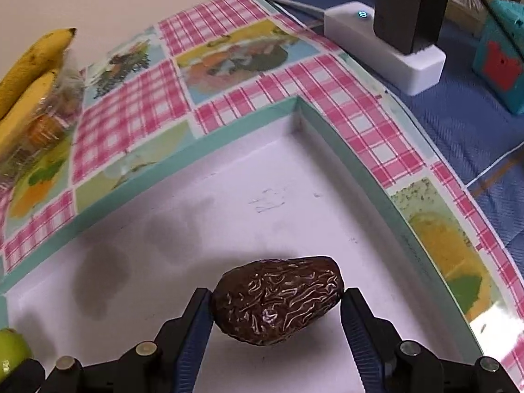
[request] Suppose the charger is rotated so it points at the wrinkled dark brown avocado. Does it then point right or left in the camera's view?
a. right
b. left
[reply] b
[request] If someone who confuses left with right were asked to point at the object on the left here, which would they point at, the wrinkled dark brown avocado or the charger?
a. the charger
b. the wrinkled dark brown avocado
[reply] a
